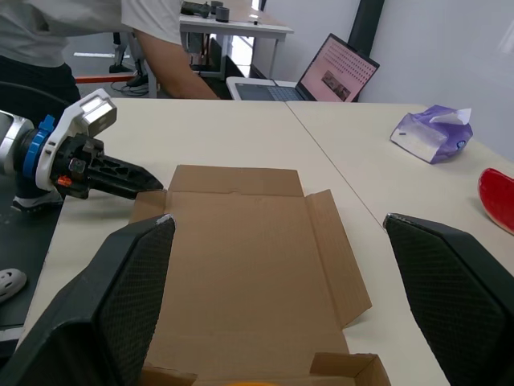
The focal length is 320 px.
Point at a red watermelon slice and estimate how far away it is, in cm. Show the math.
Location: (495, 185)
Edges: (496, 170), (496, 223)
Apparent span = 223 − 170 = 53 px
Actual span ≈ 7.6 cm
Distance from the camera = focal length × actual span / apparent span = 320 × 7.6 / 53 = 45.9 cm
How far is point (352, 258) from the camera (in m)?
0.326
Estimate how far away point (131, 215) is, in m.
0.341
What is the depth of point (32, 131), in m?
0.331
